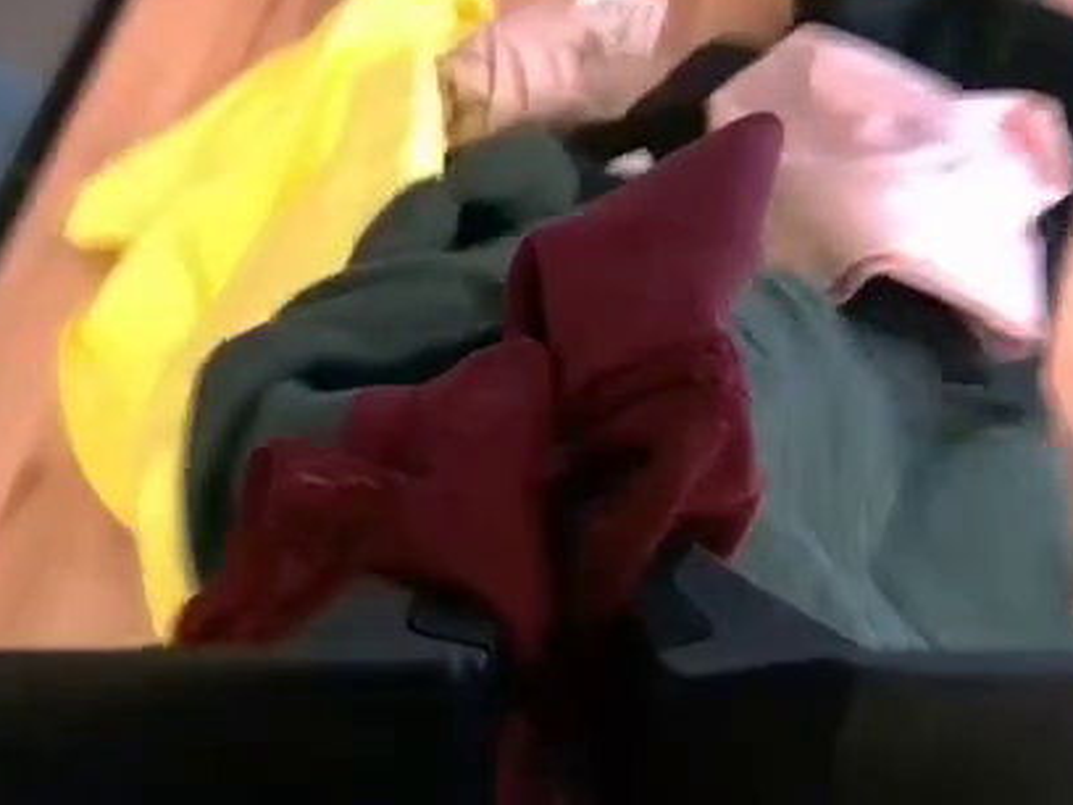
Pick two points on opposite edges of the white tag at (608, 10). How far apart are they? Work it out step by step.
Real size ≈ 5.0 cm
Edge pixels: (577, 2), (660, 25)
Size in pixels = √((660 − 577)² + (25 − 2)²) = 86 px
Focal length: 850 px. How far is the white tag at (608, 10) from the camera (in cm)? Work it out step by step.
Depth = focal length × real size ÷ size in pixels = 850 × 5.0 ÷ 86 = 49.4 cm
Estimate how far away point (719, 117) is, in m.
0.379
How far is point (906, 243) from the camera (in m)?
0.317
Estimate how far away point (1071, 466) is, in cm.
39.7
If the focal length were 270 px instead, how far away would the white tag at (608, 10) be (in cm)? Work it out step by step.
Depth = focal length × real size ÷ size in pixels = 270 × 5.0 ÷ 86 = 15.7 cm
